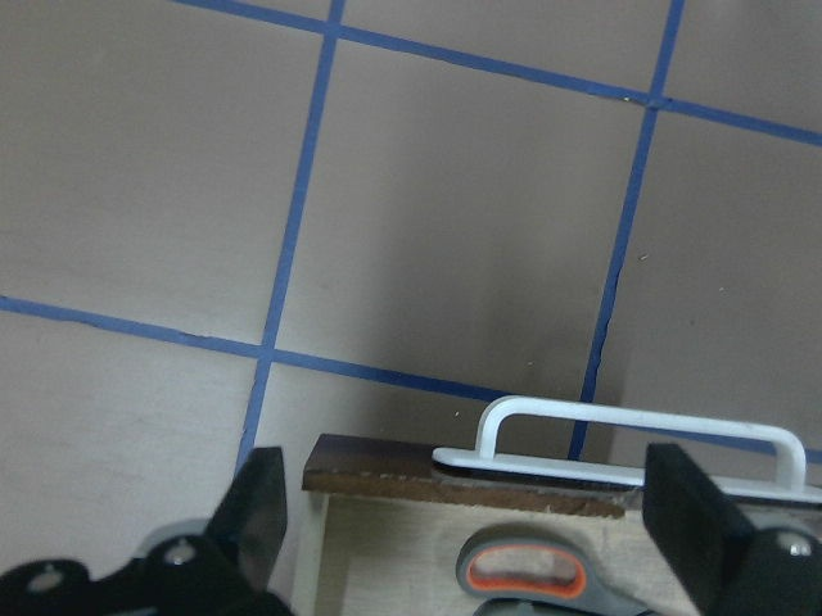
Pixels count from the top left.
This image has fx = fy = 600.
> Vertically, in the gripper's view, how far is the drawer located at [387, 463] from the jaws' center line, in cm? Tell me briefly.
Looks like 5.3 cm down.
> Approach-axis distance from fingertips to the drawer located at [387, 463], please. Report lengths in cm. Tell me briefly.
Estimated 9.8 cm.
> What's the sideways correction so the jaws line up with the drawer located at [387, 463], in cm? Answer in a sentence.
My estimate is 2.9 cm left.
